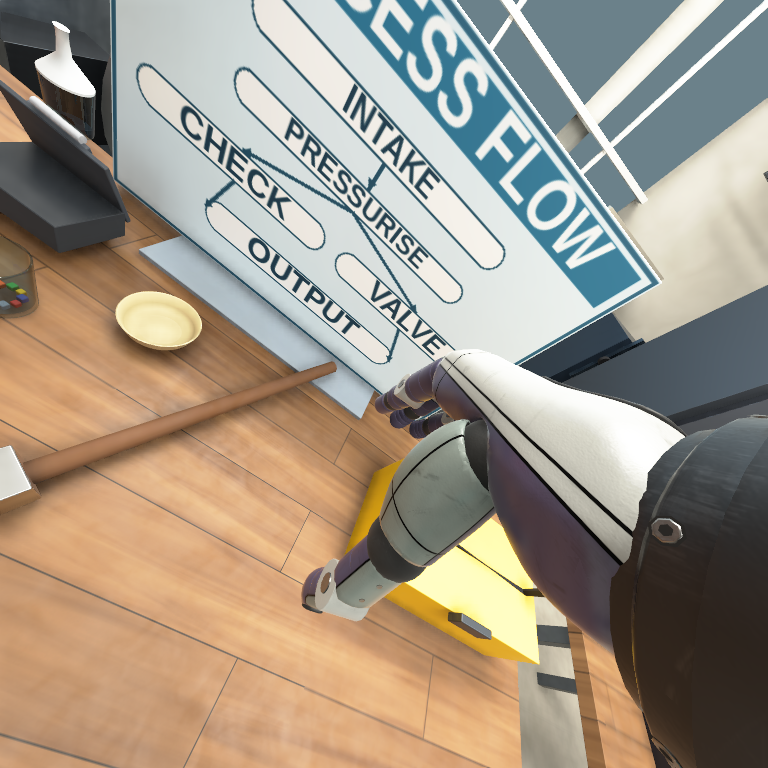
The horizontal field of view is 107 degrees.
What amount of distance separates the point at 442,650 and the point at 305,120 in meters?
0.929

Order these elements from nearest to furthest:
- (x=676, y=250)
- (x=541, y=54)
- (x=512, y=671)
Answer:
1. (x=512, y=671)
2. (x=541, y=54)
3. (x=676, y=250)

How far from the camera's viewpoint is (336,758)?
1.240ft

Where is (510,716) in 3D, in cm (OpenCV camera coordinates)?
(24.6, 64.8, 55.4)

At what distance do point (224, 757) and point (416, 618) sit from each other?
32.2cm

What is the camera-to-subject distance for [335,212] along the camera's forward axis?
49.4cm

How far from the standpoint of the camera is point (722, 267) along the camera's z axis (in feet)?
6.994

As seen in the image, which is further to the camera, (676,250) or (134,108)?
(676,250)

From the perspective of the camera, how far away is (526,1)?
1.601 meters

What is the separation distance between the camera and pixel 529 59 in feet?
5.667

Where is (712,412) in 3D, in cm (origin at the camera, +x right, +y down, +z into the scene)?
(143.0, 12.4, 123.8)

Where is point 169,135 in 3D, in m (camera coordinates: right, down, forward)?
(-0.371, -0.429, 0.491)

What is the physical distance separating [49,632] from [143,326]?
0.407 m

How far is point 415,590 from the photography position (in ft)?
1.430

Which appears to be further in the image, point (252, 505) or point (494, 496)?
point (252, 505)

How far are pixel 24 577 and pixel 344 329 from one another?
0.558 metres

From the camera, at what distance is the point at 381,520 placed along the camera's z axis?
0.308ft

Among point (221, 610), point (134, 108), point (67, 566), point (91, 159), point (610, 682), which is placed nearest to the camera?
point (67, 566)

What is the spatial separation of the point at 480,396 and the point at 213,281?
2.257 feet

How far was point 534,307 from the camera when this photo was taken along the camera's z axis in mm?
500

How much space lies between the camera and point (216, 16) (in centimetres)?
38.0

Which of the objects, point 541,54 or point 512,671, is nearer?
point 512,671

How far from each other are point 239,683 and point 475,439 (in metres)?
0.500
